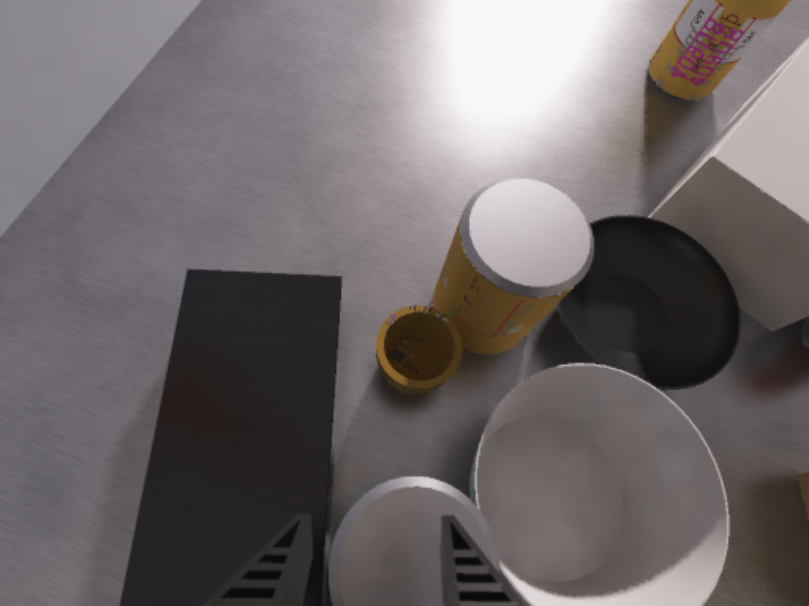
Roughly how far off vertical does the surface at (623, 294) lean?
90°
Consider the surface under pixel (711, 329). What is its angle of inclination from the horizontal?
44°
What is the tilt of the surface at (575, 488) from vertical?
90°
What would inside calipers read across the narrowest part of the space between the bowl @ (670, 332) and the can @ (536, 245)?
0.7 cm
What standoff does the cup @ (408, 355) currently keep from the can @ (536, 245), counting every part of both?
0.4 cm
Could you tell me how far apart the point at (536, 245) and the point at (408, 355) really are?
12.4 cm
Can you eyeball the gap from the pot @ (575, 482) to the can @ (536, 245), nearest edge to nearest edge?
3.1 cm
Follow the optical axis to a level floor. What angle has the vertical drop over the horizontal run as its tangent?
67°
